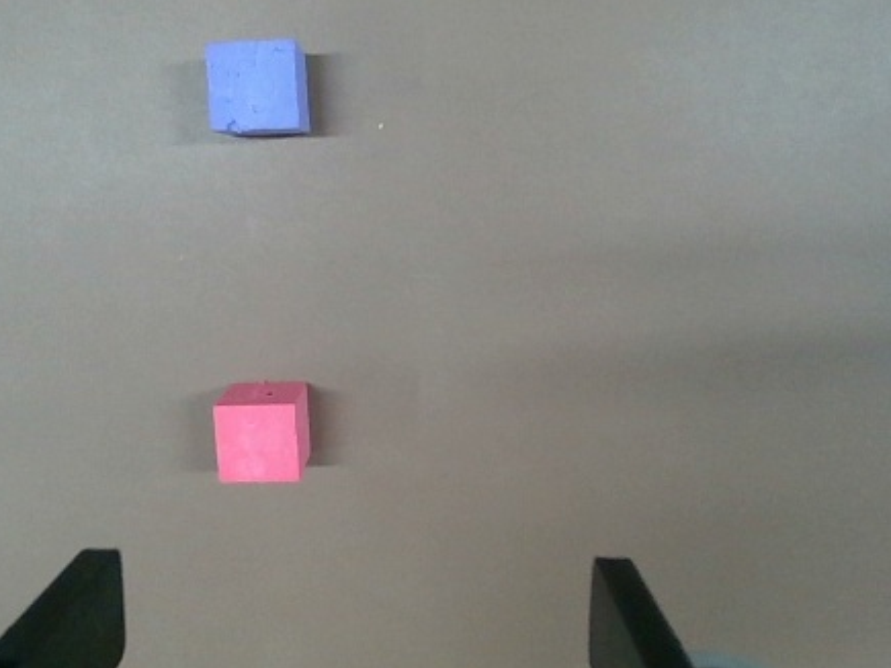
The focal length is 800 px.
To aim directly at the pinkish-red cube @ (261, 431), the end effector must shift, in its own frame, down.
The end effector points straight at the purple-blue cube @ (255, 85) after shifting 93 mm to the left and 175 mm up.
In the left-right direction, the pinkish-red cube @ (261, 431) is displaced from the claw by 97 mm to the left.
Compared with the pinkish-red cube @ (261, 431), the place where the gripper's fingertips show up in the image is lower.
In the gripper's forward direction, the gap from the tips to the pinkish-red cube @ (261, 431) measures 406 mm.
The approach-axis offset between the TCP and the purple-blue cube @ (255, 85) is 385 mm.
